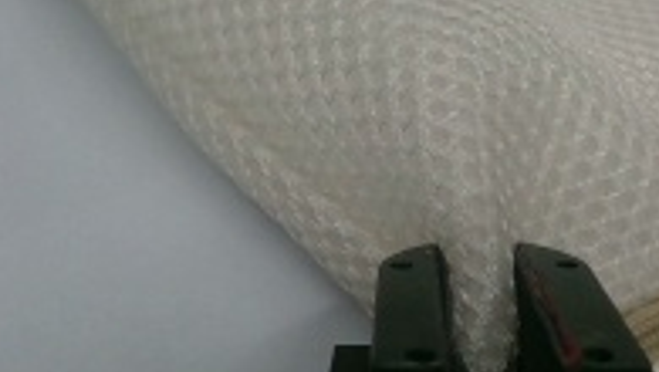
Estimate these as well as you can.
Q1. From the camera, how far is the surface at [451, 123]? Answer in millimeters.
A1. roughly 107 millimeters

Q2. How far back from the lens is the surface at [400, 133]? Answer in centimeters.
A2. roughly 10.9 centimeters

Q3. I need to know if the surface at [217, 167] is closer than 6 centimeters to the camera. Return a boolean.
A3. false

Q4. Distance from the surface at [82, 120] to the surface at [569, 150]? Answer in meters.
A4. roughly 0.092 meters

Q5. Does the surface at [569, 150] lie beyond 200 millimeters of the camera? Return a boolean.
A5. false

